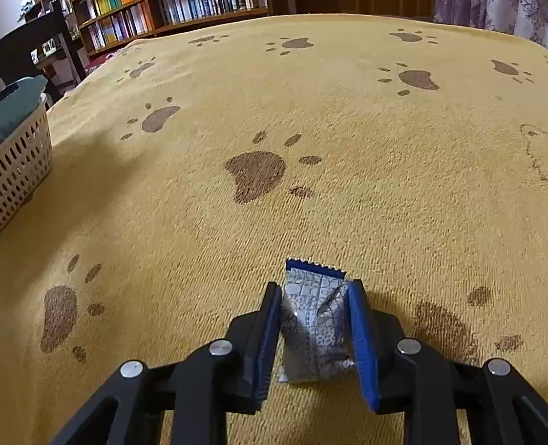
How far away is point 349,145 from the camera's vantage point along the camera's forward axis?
18.7 centimetres

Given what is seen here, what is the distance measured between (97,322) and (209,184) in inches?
4.27

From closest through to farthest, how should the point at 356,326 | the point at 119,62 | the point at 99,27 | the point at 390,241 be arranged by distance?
the point at 356,326 < the point at 390,241 < the point at 119,62 < the point at 99,27

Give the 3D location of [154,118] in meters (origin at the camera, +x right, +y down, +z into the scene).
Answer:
(-0.118, -0.098, 0.262)

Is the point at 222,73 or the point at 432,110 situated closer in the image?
the point at 432,110

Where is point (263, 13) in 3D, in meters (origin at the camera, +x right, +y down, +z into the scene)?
(-0.096, -1.106, 1.327)

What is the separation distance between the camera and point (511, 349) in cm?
9.0

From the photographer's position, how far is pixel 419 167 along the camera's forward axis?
164 mm

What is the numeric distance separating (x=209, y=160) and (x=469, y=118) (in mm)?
200

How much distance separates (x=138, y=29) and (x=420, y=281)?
7.335ft

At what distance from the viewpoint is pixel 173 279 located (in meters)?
0.148

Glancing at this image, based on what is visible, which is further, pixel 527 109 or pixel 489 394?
pixel 527 109

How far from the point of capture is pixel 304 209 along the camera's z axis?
161 mm

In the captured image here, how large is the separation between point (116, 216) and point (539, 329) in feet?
0.830

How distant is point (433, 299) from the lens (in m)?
0.115

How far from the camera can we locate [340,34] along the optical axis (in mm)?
333

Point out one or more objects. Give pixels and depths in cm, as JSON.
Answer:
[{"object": "yellow paw-print cloth", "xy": [366, 136], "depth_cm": 19.1}, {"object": "small blue-and-white wrapped snack", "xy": [312, 327], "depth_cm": 10.4}]

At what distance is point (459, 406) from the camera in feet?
0.192
